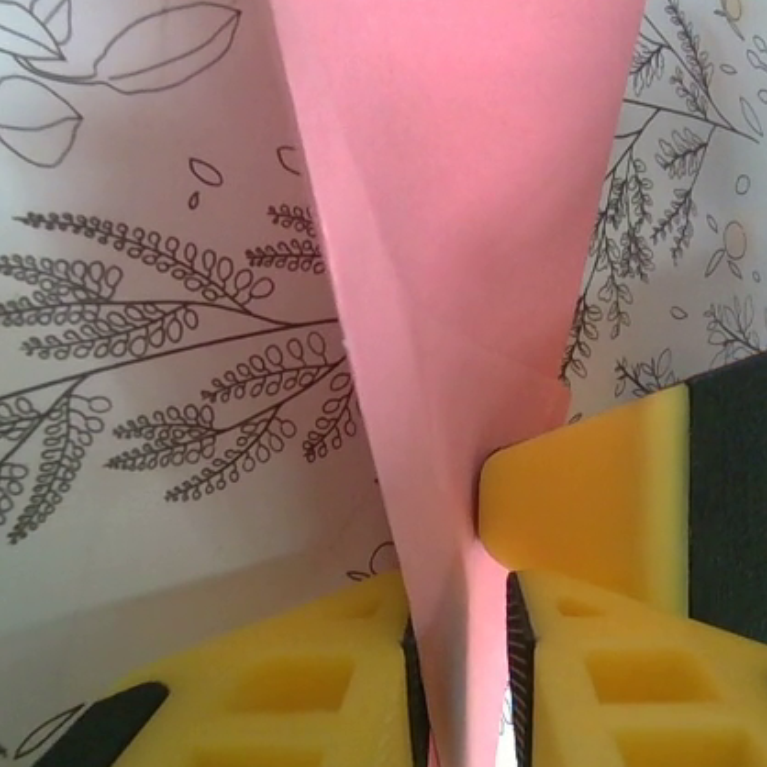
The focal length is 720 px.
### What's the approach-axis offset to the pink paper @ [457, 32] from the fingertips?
2.0 in

